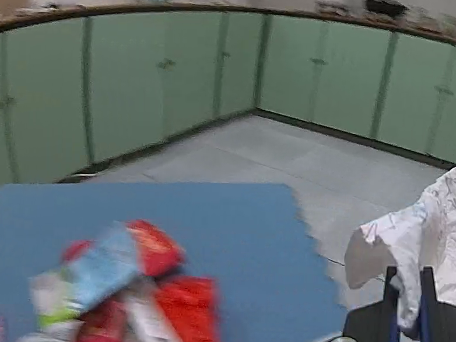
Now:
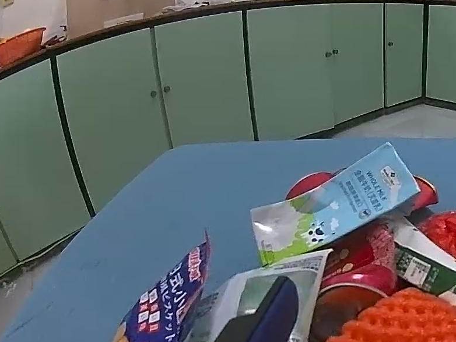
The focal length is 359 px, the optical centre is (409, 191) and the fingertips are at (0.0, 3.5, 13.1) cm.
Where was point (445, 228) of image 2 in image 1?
[173, 298]
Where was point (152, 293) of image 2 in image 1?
out of view
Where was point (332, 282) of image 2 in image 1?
out of view
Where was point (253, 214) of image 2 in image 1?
[33, 281]
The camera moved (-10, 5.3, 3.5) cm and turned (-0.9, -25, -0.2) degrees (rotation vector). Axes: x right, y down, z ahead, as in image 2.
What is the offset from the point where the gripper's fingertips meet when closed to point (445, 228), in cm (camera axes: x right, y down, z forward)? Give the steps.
Match in image 1: (173, 298)
Lens distortion: too large to triangulate
Depth by eye ≈ 25.5 cm
Right of the camera = (x - centre x) × depth / focal length = (445 - 409) × 25.5 / 359 = 2.6 cm
Down from the camera = (y - centre y) × depth / focal length = (228 - 191) × 25.5 / 359 = 2.6 cm
From the fingertips = (right, down, depth) - fingertips = (2.6, 2.6, 25.5) - (0.0, 3.5, 13.1) = (2.6, -0.9, 12.4) cm
Would closing now pinch that exact spot? no
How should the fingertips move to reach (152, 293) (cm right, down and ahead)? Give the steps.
Match in image 1: out of view, so can't triangulate
Depth by eye ≈ 17.4 cm
Right of the camera ≈ -16.1 cm
Down from the camera ≈ 6.4 cm
From the fingertips = (right, down, depth) - fingertips = (-16.1, 6.4, 17.4) - (0.0, 3.5, 13.1) = (-16.1, 2.9, 4.3) cm
Would closing now pinch that exact spot? no
